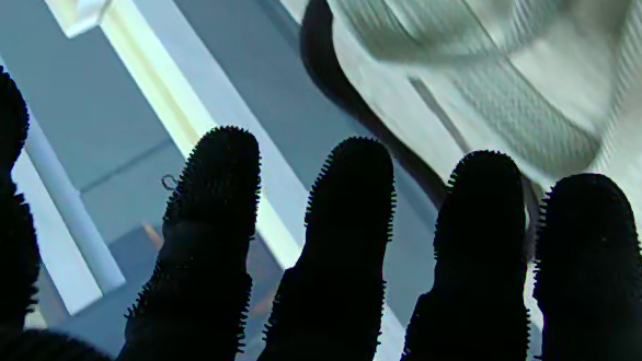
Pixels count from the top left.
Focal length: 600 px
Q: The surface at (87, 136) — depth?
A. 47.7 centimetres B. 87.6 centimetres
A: A
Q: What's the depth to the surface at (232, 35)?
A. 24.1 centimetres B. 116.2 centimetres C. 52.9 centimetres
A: C
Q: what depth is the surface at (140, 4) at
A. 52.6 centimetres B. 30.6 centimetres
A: A
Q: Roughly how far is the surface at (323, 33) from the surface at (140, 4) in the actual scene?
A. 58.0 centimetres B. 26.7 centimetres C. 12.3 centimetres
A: B
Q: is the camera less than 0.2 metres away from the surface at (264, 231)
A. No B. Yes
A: A
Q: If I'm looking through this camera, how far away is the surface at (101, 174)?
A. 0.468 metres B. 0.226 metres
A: A
